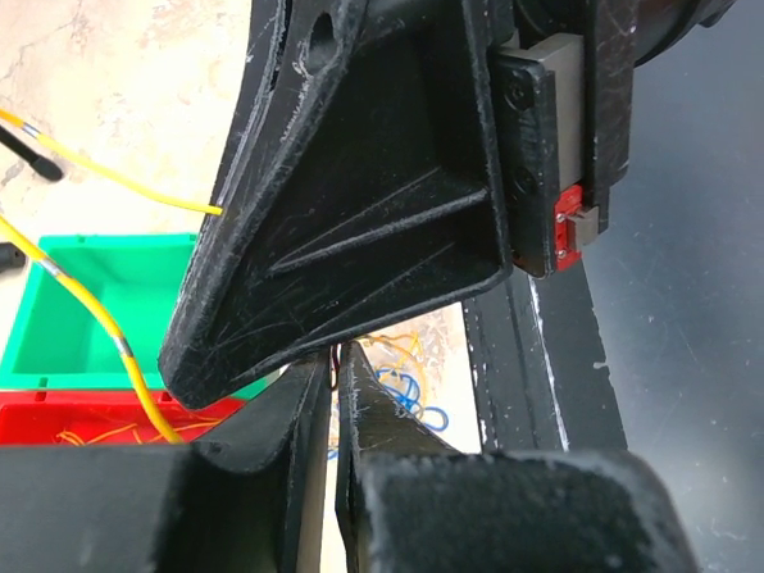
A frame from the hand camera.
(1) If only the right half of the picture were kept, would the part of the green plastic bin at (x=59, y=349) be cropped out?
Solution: Yes
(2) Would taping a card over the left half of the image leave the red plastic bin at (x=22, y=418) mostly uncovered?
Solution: No
